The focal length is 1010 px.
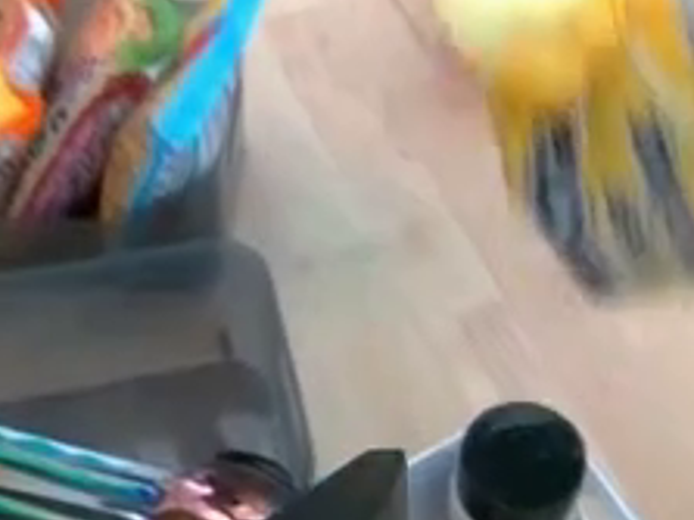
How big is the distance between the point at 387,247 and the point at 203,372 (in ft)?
0.397

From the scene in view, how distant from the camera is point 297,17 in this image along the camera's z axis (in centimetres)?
67.7

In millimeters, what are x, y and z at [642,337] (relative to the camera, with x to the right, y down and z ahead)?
(154, 40, 508)

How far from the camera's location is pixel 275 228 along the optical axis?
1.850ft

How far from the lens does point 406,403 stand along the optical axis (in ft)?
1.605

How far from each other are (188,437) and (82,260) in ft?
0.346

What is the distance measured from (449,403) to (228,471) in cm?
11.6

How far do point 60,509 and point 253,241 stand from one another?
0.580 feet

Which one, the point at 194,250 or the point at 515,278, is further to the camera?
the point at 515,278

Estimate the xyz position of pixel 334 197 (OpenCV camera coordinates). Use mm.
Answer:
(-5, -34, 575)

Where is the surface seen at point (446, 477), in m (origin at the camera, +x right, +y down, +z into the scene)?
(0.040, 0.086, 0.394)

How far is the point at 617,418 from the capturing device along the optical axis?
0.479 m

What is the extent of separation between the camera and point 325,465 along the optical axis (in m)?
0.470

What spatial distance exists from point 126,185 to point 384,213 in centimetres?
14.7

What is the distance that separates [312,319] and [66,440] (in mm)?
130

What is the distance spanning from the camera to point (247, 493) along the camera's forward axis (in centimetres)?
41.9

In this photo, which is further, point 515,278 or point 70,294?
point 515,278

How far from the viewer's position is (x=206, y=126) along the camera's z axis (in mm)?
455

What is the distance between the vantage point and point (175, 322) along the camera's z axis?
50.0 cm

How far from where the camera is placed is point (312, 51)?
25.77 inches
